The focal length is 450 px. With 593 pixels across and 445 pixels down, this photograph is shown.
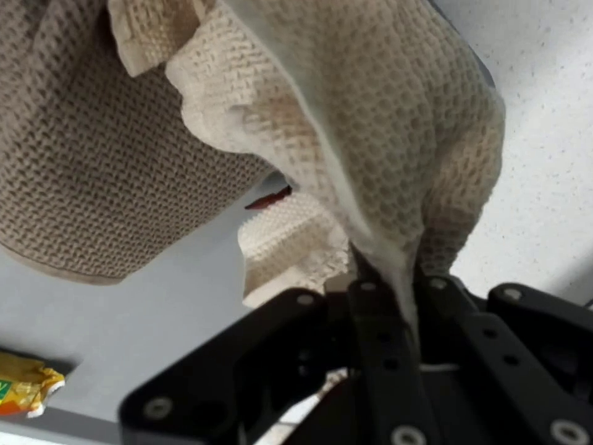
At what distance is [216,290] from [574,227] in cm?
31.5

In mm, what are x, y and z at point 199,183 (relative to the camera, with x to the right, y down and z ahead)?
(-51, -21, 239)

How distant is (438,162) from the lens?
0.448 feet

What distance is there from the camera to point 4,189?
0.666 feet

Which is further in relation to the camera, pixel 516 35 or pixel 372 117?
pixel 516 35

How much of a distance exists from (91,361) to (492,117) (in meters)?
0.329

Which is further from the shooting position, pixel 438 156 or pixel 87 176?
pixel 87 176

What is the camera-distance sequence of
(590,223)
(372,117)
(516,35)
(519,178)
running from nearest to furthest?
(372,117), (516,35), (519,178), (590,223)

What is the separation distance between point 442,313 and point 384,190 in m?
0.037

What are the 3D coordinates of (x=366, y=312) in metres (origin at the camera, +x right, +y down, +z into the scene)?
(0.017, 0.022, 0.110)

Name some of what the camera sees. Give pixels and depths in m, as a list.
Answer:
- tan towel (391,111): 0.124 m
- brown towel (99,167): 0.210 m

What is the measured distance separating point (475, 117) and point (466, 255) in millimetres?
274

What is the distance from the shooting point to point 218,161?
23.4cm

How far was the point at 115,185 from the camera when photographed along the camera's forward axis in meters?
0.218

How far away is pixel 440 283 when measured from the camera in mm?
128

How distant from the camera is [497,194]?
1.171 ft

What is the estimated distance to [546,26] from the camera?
0.951 feet

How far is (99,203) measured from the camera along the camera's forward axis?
0.721ft
